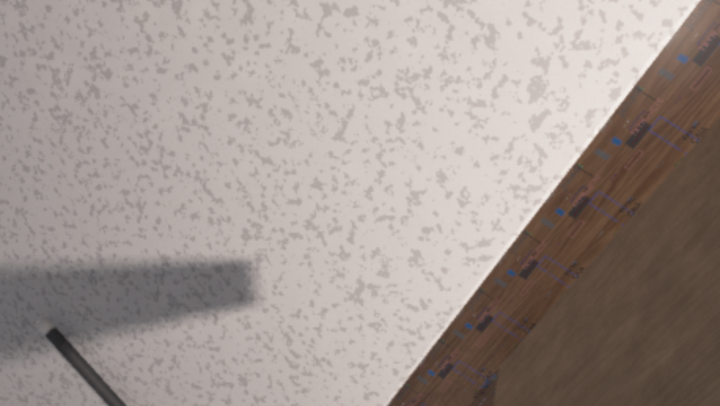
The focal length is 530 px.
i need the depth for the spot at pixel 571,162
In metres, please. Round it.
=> 0.20 metres
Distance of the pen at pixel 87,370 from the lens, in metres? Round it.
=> 0.35 metres
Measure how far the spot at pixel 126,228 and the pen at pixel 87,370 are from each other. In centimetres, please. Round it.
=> 11 centimetres
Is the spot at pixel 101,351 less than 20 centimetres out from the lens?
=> No
